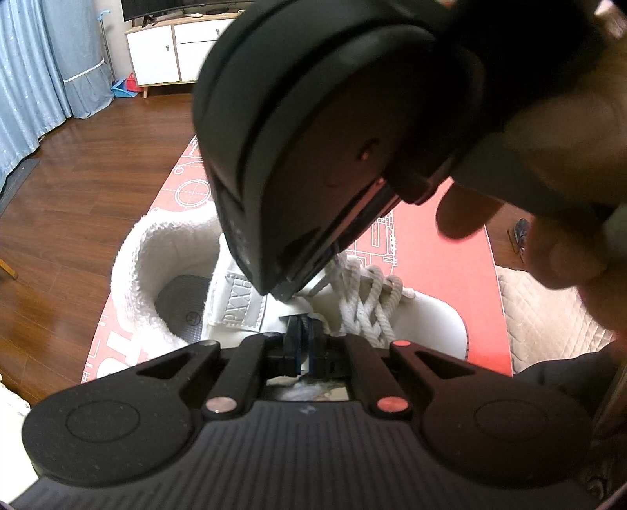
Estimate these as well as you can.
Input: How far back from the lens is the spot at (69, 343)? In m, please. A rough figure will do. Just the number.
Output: 0.78
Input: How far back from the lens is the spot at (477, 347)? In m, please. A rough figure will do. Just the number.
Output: 0.24
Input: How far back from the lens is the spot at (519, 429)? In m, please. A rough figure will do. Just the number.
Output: 0.04
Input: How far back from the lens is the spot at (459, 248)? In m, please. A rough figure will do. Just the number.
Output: 0.30
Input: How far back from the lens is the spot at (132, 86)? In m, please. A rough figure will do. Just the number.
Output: 1.76
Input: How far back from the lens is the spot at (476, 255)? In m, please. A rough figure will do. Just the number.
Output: 0.30
